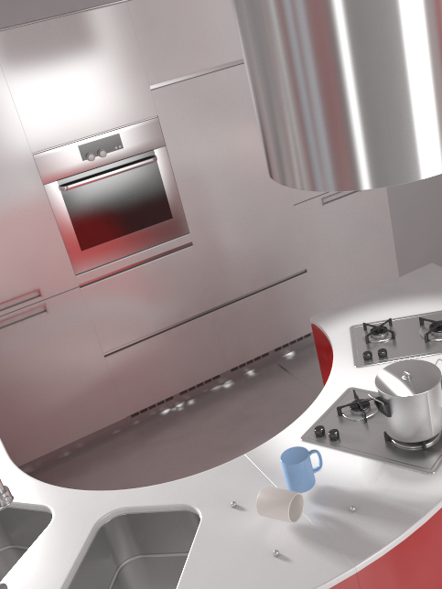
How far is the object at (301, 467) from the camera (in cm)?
223.5
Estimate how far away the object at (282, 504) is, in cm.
213.6
